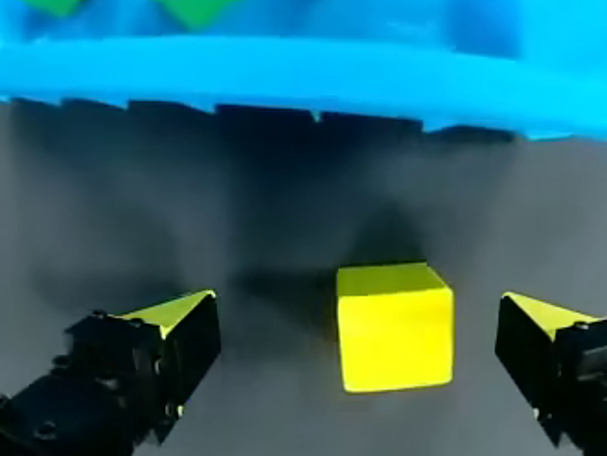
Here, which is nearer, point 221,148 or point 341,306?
point 341,306

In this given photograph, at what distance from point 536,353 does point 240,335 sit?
9.6cm

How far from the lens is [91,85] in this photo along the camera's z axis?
0.057 meters

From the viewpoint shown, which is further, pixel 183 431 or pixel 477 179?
pixel 183 431

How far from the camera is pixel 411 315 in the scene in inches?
3.81

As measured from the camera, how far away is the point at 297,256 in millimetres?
130

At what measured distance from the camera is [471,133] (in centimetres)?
11.9

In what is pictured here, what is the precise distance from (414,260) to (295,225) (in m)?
0.042

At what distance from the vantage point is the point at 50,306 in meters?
0.143

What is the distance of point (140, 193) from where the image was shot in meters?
0.132

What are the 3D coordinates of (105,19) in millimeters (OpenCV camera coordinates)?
(-79, -74, 119)

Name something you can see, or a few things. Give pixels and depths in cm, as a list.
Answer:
- yellow cube (392, 328): 9.8 cm

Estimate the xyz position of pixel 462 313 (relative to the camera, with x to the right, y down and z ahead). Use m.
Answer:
(0.055, 0.032, 0.128)

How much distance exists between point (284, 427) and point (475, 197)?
0.370 feet

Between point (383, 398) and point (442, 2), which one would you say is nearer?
point (442, 2)

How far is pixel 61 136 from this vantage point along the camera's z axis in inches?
5.25

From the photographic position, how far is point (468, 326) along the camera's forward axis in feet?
0.420

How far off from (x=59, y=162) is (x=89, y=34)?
0.052 meters
